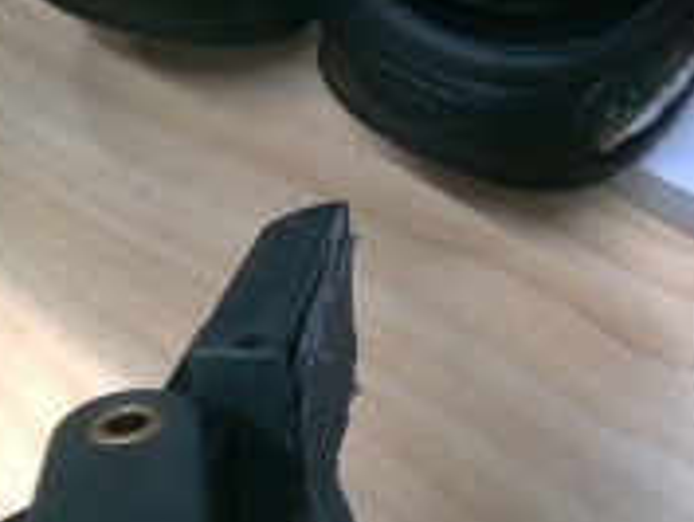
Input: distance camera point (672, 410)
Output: About 150 mm
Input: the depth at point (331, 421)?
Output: About 85 mm
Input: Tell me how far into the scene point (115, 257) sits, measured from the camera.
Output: About 182 mm
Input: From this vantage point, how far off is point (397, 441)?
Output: About 156 mm
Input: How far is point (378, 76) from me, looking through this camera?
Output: About 153 mm
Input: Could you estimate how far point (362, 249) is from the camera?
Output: About 174 mm
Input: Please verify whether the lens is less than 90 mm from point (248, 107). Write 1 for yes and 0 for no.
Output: 0
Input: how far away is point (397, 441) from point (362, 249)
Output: About 40 mm
